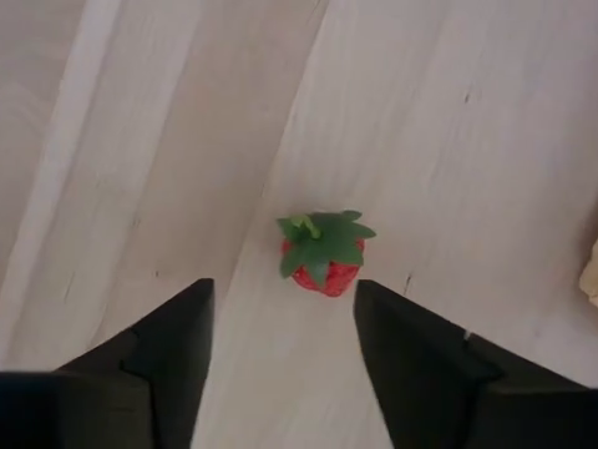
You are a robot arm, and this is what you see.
How far away does the strawberry at (324, 252) sit from the point where this was shot in meters? Tell me briefly.

The camera depth at the strawberry at (324, 252) is 0.15 metres.

Looking at the gripper, is the strawberry at (324, 252) off to its left or its right? Answer in a sentence.

In the photo, the strawberry at (324, 252) is found to the right of the gripper.

